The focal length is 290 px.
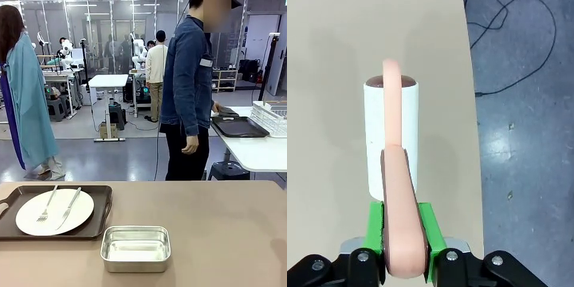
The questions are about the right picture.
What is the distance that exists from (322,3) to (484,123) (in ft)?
3.325

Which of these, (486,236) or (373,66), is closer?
(373,66)

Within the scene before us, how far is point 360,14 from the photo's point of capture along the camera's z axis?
0.332 m

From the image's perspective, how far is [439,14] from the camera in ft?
1.122

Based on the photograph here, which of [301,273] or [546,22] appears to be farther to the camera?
[546,22]

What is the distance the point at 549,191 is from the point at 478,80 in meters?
0.655

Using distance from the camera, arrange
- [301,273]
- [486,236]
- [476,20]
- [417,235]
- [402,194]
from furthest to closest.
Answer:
[486,236] > [476,20] > [402,194] > [417,235] > [301,273]

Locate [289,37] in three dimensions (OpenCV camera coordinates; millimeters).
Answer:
(-183, -140, 328)

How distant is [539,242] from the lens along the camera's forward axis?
141.3cm

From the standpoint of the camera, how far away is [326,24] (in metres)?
0.330

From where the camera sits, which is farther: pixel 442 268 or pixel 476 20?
pixel 476 20

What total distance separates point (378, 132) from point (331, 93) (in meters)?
0.175

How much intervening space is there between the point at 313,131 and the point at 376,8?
0.586 feet

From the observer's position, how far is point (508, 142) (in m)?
1.288

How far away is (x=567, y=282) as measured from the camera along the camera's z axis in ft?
4.926

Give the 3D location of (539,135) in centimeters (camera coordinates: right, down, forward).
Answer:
(51.6, -3.9, 129.6)

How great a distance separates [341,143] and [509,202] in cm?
114.2

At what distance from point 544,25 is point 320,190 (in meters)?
1.237

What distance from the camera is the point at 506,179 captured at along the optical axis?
1322 mm

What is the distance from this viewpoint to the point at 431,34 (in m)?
0.346

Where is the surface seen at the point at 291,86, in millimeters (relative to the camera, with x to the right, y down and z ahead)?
(-180, -75, 341)

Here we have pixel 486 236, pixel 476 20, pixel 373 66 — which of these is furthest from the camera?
pixel 486 236

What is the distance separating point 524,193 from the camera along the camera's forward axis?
1346 mm
